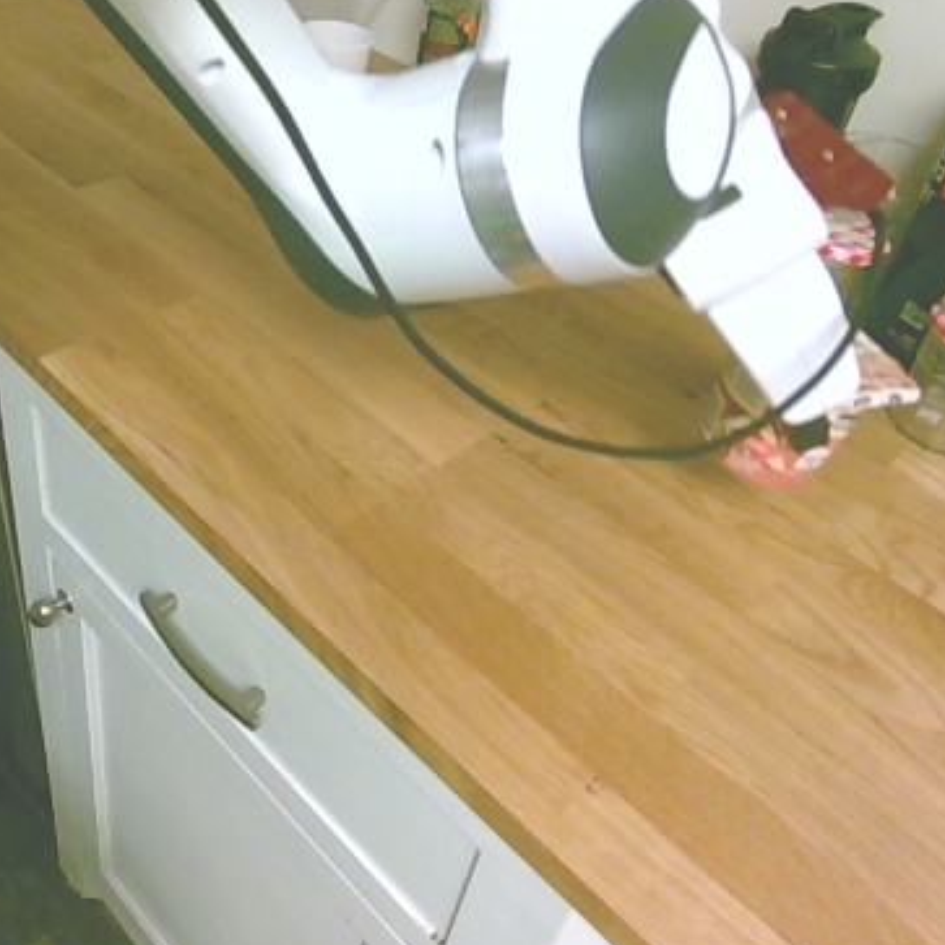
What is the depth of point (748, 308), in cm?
42.7
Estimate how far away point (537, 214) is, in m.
0.350
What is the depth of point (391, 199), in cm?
38.5
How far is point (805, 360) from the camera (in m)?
0.430
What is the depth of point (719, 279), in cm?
41.6
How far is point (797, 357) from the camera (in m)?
0.429
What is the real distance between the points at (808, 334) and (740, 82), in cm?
10.9
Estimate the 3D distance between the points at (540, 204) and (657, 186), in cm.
3.9
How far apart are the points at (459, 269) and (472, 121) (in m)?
0.056
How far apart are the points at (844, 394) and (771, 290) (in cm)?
6.0
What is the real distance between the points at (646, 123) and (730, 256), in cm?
10.7
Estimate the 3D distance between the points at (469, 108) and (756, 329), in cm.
16.2
